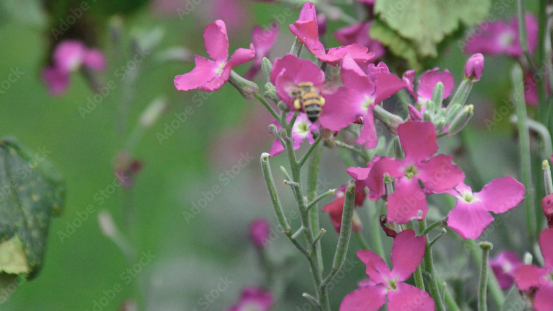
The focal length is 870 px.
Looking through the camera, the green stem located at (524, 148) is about 368 millimeters away.
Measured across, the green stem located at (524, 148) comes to 4 millimeters.
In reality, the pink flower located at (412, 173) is 29 millimeters wide.
